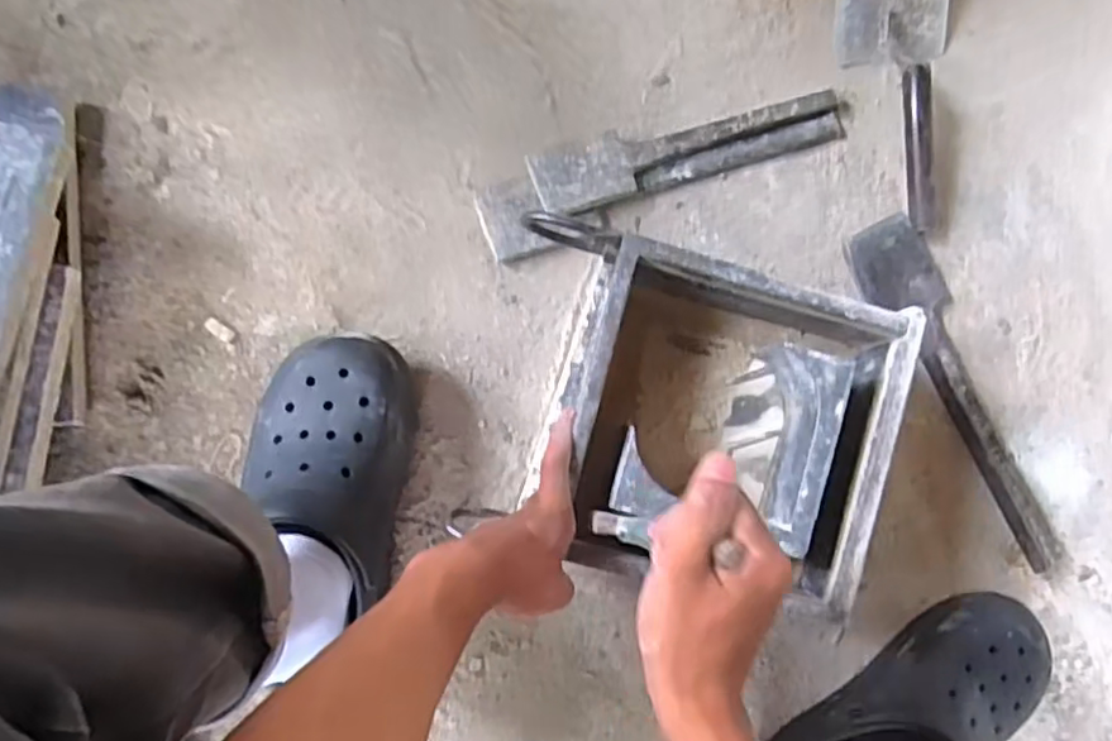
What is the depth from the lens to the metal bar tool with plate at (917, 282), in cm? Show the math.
Edges: (871, 224), (1044, 572)
Real span across the view ≈ 34.1 cm
Apparent span = sqrt((1044 - 871)^2 + (572 - 224)^2) = 389 px
Focal length ≈ 780 px
Depth = focal length * real span / apparent span = 780 * 34.1 / 389 = 68.4 cm
